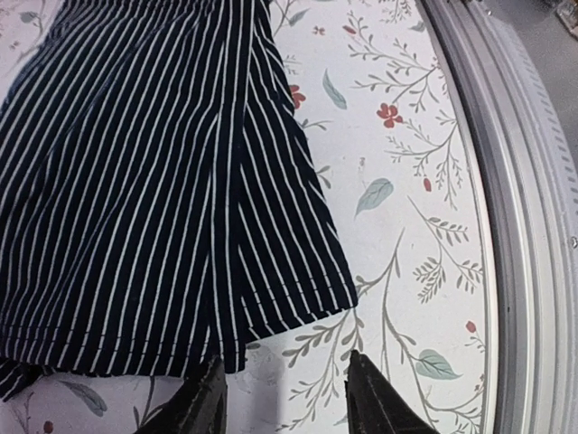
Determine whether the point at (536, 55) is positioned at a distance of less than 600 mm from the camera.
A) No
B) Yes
B
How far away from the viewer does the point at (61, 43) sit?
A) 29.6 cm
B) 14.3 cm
B
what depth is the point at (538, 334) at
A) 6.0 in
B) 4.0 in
A
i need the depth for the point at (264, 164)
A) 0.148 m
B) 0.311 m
A
